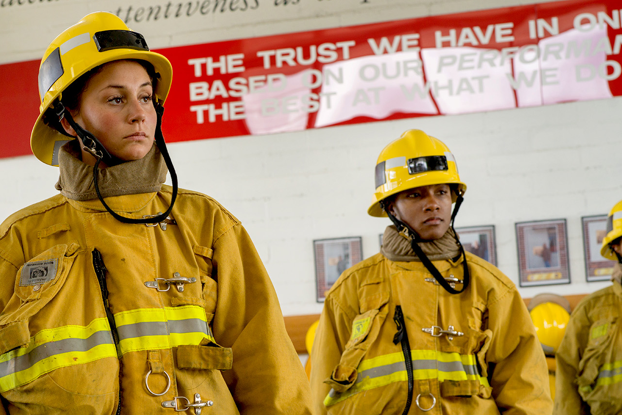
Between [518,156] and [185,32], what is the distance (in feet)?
9.24

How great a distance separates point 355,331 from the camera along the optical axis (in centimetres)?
288

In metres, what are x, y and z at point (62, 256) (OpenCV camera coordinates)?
(-0.61, 0.12, 1.63)

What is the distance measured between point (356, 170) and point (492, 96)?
1.15 m

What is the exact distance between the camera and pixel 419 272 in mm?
2883

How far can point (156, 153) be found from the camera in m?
1.85

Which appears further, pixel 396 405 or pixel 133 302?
pixel 396 405

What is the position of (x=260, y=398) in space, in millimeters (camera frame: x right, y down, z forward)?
(-128, 484, 1696)

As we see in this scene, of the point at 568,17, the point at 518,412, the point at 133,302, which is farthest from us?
the point at 568,17

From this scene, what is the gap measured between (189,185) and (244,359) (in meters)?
3.78

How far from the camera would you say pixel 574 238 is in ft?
16.2

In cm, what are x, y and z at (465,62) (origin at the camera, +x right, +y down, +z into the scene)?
(115, -108, 498)

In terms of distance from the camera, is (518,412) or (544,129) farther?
(544,129)

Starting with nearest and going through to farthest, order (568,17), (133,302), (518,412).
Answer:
1. (133,302)
2. (518,412)
3. (568,17)

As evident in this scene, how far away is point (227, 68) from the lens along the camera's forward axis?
5.28 meters

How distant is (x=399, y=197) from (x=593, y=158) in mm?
2504

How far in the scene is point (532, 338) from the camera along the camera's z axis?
2.74m

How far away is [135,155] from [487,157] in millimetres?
3759

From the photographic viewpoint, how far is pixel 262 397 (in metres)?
1.69

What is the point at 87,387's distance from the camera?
58.6 inches

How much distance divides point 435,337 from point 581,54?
3.05 m

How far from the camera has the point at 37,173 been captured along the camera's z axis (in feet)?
18.2
